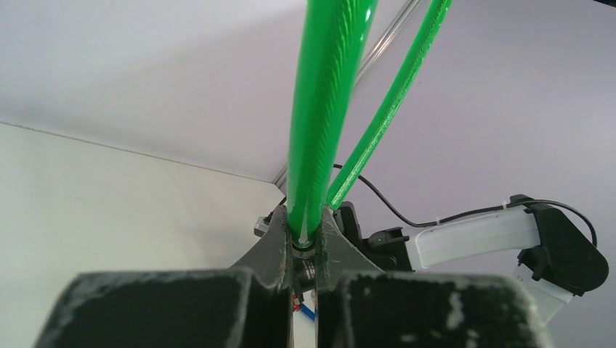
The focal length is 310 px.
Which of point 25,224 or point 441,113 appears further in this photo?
point 441,113

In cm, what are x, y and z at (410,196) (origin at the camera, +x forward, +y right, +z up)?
(92.1, 29.7, -6.2)

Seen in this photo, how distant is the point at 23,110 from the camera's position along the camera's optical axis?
53.6cm

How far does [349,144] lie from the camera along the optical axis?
3.451 feet

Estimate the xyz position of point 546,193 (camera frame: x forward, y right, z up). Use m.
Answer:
(0.752, 0.577, -0.046)

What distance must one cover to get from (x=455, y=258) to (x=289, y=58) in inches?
25.37

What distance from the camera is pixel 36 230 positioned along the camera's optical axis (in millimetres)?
390

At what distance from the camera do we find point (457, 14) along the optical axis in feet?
3.07

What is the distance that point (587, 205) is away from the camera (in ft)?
2.33

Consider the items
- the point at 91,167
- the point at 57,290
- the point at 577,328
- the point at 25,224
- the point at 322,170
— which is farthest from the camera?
the point at 577,328

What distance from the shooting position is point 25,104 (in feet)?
1.75

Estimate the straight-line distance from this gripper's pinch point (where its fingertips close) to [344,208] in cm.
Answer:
33.6

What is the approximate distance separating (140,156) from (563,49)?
1058 mm

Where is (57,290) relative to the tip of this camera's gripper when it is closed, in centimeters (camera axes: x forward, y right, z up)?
(19.7, -28.2, -11.2)

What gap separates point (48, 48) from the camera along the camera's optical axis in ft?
1.66

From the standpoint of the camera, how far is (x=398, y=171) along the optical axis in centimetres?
95.1

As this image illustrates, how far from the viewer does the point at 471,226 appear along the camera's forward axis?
0.45m

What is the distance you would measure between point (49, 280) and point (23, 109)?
1.177 feet

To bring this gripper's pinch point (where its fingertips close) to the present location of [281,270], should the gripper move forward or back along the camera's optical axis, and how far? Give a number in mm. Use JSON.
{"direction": "back", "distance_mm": 74}

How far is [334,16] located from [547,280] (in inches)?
20.46

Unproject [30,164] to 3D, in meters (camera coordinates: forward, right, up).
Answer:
(0.471, -0.426, 0.015)

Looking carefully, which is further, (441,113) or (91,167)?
(441,113)

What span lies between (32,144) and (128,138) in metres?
0.19

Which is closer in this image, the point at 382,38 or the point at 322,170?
the point at 322,170

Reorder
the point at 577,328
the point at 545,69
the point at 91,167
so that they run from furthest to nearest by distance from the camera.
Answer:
the point at 545,69
the point at 577,328
the point at 91,167

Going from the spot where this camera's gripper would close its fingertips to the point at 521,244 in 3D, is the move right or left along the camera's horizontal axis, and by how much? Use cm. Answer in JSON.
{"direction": "right", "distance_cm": 29.7}
